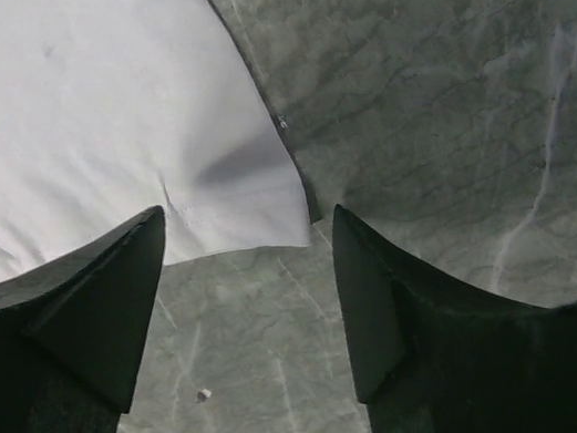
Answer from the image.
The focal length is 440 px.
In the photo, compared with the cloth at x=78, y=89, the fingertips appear lower.
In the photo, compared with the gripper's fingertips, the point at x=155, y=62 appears higher.
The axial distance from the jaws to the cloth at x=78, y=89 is 3.9 cm.
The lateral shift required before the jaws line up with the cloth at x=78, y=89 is 6.2 cm to the left.
